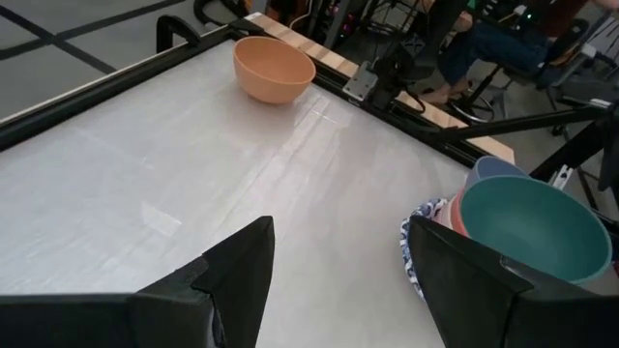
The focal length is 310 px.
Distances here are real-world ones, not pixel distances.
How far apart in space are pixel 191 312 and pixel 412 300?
1.483 ft

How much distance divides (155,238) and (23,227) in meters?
0.130

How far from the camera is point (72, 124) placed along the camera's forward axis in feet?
1.453

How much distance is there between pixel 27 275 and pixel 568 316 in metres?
0.420

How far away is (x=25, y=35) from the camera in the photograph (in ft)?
5.858

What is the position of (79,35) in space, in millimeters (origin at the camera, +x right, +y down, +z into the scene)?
(-1470, -894, 1950)

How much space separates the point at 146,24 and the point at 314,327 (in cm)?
264.6

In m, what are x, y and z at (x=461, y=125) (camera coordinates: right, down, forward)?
(0.382, -0.132, 0.797)

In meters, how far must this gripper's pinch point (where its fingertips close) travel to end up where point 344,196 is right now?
0.430

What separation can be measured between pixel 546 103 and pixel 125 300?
399.0 centimetres

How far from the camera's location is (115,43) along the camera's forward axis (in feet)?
6.624

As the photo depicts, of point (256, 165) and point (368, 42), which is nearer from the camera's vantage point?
point (256, 165)

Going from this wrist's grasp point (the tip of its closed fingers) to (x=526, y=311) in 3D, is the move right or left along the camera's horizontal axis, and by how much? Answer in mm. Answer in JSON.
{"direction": "right", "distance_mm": 28}

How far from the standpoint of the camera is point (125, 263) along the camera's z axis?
1.141ft

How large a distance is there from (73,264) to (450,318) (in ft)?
1.261

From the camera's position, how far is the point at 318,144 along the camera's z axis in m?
0.607

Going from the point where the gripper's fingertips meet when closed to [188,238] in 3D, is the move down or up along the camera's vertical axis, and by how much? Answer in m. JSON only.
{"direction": "down", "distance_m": 0.058}

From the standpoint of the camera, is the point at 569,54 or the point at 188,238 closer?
the point at 188,238

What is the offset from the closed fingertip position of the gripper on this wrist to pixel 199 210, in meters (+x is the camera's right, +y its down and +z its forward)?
(-0.164, 0.027, 0.316)

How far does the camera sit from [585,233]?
1.195 ft

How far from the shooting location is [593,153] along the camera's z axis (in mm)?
596

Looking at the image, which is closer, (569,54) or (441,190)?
(441,190)

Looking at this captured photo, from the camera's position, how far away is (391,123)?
0.736 meters

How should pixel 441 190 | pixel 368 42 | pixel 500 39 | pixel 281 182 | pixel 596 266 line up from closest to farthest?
pixel 596 266
pixel 281 182
pixel 441 190
pixel 500 39
pixel 368 42

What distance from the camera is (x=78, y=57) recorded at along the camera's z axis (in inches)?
71.36

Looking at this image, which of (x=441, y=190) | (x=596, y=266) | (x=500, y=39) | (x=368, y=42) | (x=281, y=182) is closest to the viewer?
(x=596, y=266)

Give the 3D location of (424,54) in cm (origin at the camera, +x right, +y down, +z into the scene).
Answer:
(20.9, -22.9, 58.3)
